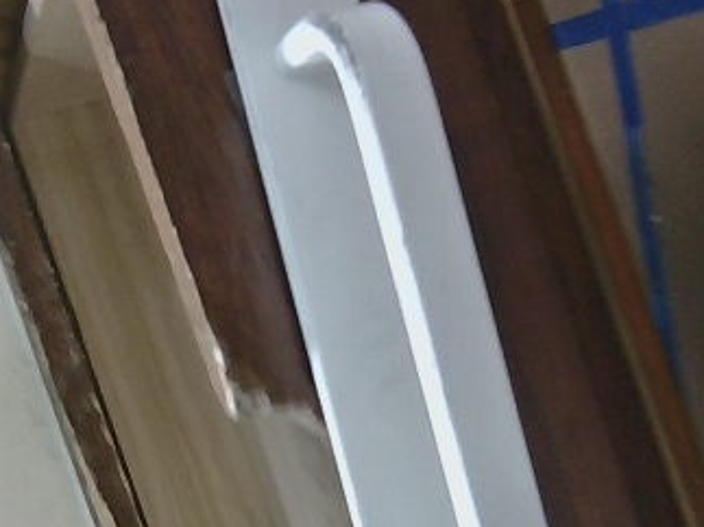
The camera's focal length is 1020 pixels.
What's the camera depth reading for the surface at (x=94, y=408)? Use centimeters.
30.0
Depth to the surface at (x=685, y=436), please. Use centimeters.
37.0
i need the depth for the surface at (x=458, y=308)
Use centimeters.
14.5
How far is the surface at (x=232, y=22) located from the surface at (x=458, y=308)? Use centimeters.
6.0
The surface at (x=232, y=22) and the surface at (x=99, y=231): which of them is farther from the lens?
surface at (x=99, y=231)
